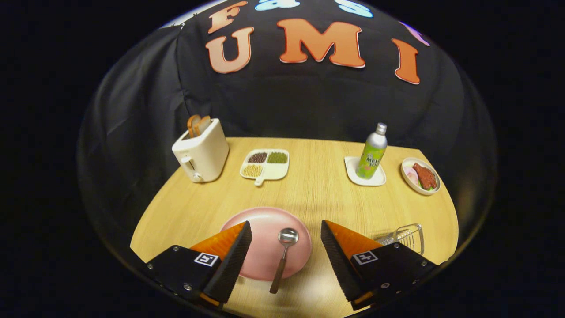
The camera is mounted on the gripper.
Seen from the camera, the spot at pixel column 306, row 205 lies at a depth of 0.37 m.
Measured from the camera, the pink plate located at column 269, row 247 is 0.27 m away.
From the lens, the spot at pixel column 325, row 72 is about 0.47 m away.
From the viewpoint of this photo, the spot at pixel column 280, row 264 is 0.23 m away.
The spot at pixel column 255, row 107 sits 0.68 m from the camera.
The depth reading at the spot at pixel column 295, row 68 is 0.48 m.
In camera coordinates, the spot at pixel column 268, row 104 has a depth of 0.65 m.
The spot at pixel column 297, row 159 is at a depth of 0.53 m.
